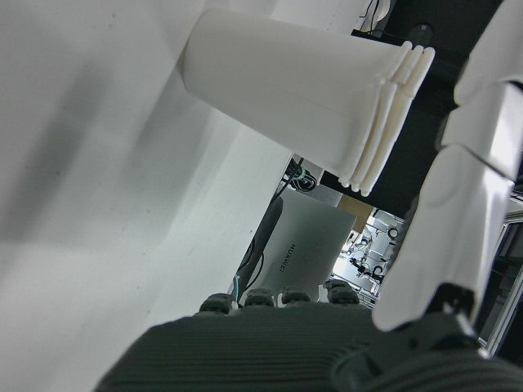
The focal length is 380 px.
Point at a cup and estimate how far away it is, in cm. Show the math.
Location: (286, 89)
Opposite edges: (193, 29), (402, 124)
Size in pixels = sqrt((402 - 193)**2 + (124 - 29)**2) = 230 px
True size ~ 11.8 cm
Distance from the camera = focal length * true size / size in pixels = 380 * 11.8 / 230 = 19.5 cm
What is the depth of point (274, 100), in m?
0.19
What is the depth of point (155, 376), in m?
0.08
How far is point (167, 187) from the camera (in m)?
0.25
